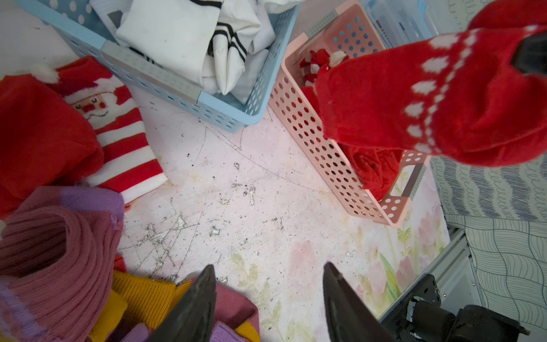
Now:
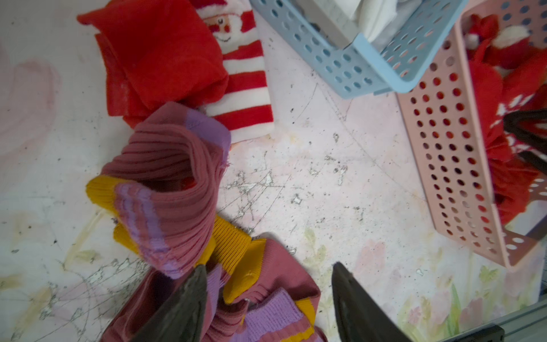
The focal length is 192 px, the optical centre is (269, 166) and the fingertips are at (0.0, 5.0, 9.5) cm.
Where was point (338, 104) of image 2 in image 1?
[231, 138]
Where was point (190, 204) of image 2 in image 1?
[56, 277]
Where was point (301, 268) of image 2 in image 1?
[237, 294]
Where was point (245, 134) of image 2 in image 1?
[137, 191]
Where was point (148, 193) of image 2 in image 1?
[5, 284]
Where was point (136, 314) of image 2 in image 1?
out of view
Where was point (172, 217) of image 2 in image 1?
[40, 297]
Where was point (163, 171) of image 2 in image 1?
[49, 254]
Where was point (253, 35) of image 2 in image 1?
[130, 104]
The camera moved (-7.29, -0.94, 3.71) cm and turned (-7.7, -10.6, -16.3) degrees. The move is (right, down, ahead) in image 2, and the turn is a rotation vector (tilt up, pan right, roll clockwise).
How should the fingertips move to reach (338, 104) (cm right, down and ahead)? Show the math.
Match in image 1: (231, 138)
Lens distortion: small
Without the rotation = (231, 138) rotated by (7.7, 10.6, 16.3) degrees = (279, 107)
Disparity in x = 279 − 338 = -59 px
Pixels from centre = 279 − 269 = 10 px
Depth = (focal length × move right − pixels from centre × move ahead) / disparity = (192 × (-7.29) − 10 × 3.71) / (-59) = (-1399.68 − 37.1) / (-59) = -1436.78 / (-59) = 24.4 cm
Right of the camera ≈ 8.8 cm
Down from the camera ≈ -7.4 cm
Offset = (right, down, depth) − fingertips = (8.8, -7.4, 24.4) − (0.0, 5.0, 9.5) = (8.8, -12.4, 14.9) cm
Between the fingers? no
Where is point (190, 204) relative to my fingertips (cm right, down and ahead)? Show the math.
Match in image 1: (56, 277)
Lens distortion: small
Without the rotation = (56, 277) rotated by (7.7, 10.6, 16.3) degrees = (115, 185)
Disparity in x = 115 − 190 = -75 px
Pixels from centre = 115 − 269 = -154 px
Depth = (focal length × move right − pixels from centre × move ahead) / disparity = (192 × (-7.29) − (-154) × 3.71) / (-75) = (-1399.68 − (-571.34)) / (-75) = -828.34 / (-75) = 11.0 cm
Right of the camera ≈ -4.6 cm
Down from the camera ≈ 2.0 cm
Offset = (right, down, depth) − fingertips = (-4.6, 2.0, 11.0) − (0.0, 5.0, 9.5) = (-4.6, -3.0, 1.5) cm
Between the fingers? no
